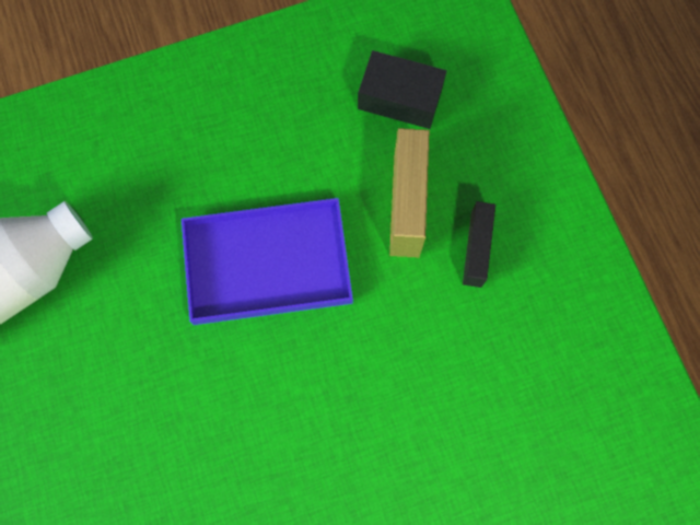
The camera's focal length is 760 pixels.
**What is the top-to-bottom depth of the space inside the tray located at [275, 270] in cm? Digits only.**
1.1

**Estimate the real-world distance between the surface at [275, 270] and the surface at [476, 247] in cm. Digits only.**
13.7

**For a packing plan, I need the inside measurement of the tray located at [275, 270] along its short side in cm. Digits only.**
6.9

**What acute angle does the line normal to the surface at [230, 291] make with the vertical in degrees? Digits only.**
0

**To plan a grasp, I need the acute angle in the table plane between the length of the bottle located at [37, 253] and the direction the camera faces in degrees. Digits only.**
54

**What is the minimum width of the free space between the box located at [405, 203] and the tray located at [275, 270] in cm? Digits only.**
3.0

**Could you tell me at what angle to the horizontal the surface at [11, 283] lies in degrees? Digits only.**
47

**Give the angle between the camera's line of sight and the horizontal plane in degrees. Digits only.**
75

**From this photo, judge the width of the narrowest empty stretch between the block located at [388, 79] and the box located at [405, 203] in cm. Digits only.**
2.3

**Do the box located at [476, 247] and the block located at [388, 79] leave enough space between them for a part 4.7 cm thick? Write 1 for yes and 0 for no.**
1

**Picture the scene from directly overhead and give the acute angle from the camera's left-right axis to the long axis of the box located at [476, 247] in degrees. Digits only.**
81

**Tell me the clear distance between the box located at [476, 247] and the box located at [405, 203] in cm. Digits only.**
3.2

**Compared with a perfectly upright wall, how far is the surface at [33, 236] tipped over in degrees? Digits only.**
58

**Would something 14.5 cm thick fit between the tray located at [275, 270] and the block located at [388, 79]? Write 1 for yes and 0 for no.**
0

